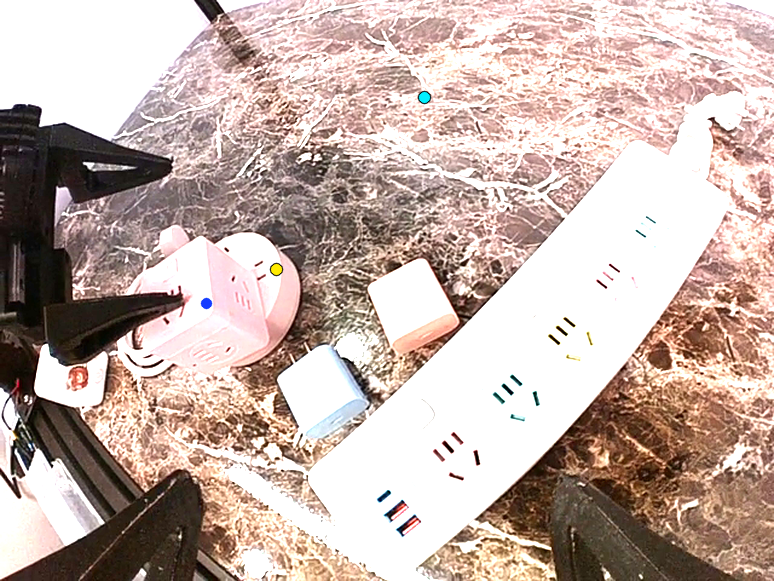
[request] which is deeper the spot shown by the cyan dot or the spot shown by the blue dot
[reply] The spot shown by the cyan dot is more distant.
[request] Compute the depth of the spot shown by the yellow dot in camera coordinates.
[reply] Looks like 285 mm.
